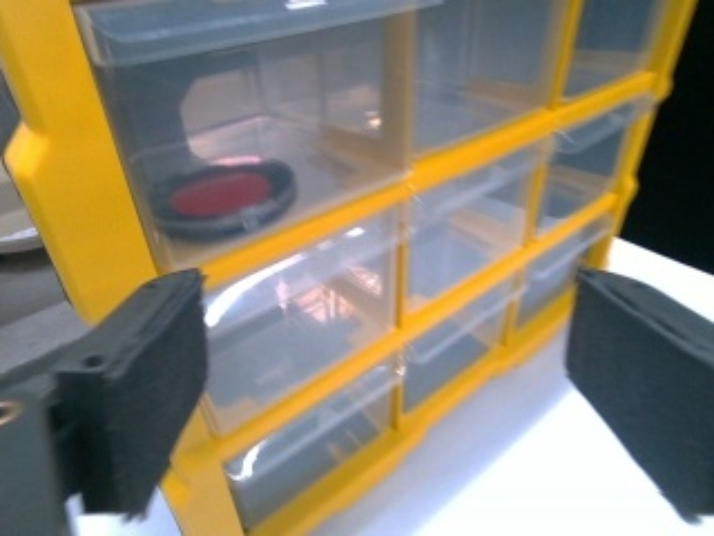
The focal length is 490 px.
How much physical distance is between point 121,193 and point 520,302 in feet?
1.096

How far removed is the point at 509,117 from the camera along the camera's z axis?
0.866 ft

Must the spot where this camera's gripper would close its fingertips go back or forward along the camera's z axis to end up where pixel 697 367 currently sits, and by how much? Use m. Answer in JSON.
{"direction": "back", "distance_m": 0.046}

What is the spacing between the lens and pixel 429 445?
0.352 metres

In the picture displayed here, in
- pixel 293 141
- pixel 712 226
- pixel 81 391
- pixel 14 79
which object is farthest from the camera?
pixel 712 226

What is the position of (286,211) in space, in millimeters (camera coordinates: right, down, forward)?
(-27, -21, 182)

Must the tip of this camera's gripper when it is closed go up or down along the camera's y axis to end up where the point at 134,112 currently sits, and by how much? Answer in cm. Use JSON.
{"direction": "up", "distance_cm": 5.0}

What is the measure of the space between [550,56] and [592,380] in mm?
226

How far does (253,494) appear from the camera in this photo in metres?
0.264

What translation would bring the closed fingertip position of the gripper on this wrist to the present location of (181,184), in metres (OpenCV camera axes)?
(-0.059, -0.033, 0.034)

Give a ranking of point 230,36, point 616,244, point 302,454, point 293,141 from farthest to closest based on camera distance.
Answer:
point 616,244 → point 302,454 → point 293,141 → point 230,36

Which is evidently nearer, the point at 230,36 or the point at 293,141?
the point at 230,36

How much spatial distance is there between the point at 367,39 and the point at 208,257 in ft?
0.315

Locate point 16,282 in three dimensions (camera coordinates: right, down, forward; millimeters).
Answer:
(-1151, 49, 1577)

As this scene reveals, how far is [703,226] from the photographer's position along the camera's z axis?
34.45 inches

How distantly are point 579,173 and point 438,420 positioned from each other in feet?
0.675

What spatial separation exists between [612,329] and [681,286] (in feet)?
1.601

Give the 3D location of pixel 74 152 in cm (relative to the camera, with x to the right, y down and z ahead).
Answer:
(-7.2, -2.9, 11.9)

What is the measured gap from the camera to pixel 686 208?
0.880m

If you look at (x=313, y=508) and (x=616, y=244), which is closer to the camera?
(x=313, y=508)

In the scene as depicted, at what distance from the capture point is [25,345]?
4.414ft

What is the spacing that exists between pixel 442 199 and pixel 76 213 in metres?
0.166

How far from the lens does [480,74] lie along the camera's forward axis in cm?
23.4

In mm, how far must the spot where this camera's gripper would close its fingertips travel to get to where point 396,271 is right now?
142

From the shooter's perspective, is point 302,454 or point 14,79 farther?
point 302,454

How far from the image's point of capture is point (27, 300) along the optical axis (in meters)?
1.506

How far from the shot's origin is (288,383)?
9.35 inches
